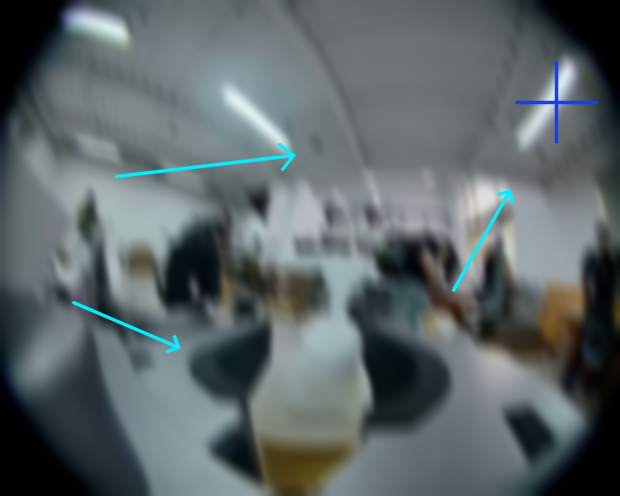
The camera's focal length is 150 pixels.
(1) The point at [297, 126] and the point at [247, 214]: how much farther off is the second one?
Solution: The point at [247, 214] is farther by 3.44 metres.
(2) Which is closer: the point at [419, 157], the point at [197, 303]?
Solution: The point at [197, 303] sits closer.
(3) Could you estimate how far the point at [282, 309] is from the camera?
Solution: Somewhere near 2.36 metres.
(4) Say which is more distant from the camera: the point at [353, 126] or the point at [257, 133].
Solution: That would be the point at [257, 133].
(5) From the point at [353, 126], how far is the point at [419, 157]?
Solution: ~1.43 metres
